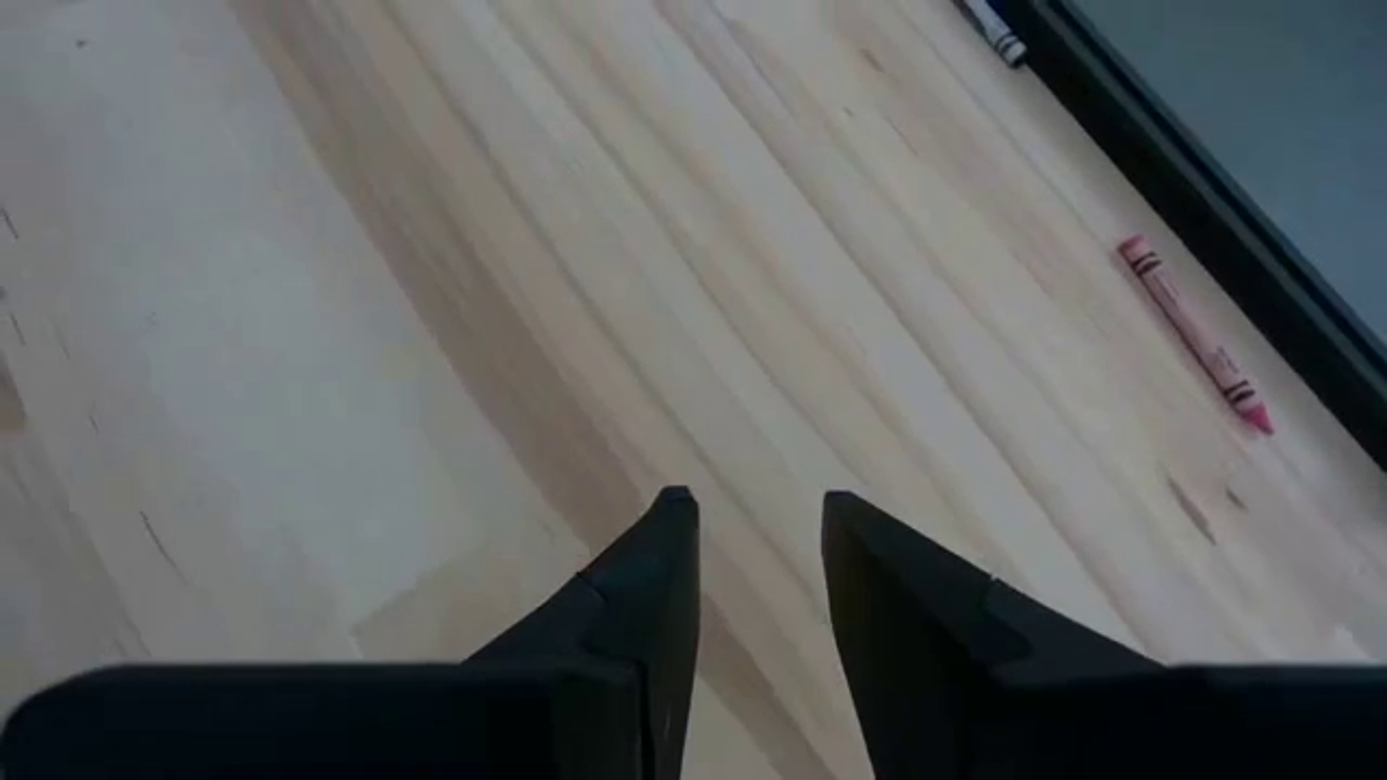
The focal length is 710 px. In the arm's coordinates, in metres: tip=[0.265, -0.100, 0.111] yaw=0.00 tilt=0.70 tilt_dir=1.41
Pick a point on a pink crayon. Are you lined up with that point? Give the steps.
Pink crayon: pixel (1143, 261)
Spot straight below the gripper: (685, 577)
Error right in the picture ≈ 0.182 m
Error up in the picture ≈ 0.124 m
Picture right, in the arm's axes = (cos(yaw), sin(yaw)) = (cos(0.00), sin(0.00)) = (1.000, 0.000)
Picture up, in the arm's axes = (-sin(yaw), cos(yaw)) = (0.000, 1.000)
Move = error right × picture right + error up × picture up = 0.182 × (1.000, 0.000) + 0.124 × (0.000, 1.000) = (0.182, 0.124) m
Goal = tip + move = (0.265, -0.100) + (0.182, 0.124) = (0.447, 0.024) m
Distance to move = √(0.182² + 0.124²) = 0.220 m
Lined up (within 0.02 m)? 0.220 ≥ 0.02, so no
